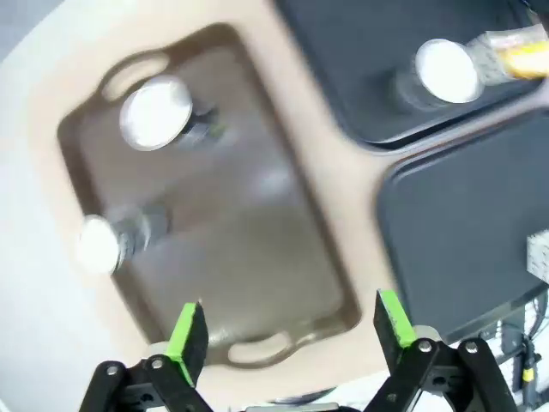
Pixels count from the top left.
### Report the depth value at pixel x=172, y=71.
It's about 331 mm away.

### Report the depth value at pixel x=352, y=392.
It's about 563 mm away.

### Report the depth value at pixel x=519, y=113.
It's about 302 mm away.

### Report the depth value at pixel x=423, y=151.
It's about 328 mm away.

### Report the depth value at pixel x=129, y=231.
It's about 275 mm away.

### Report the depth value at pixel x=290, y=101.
It's about 330 mm away.

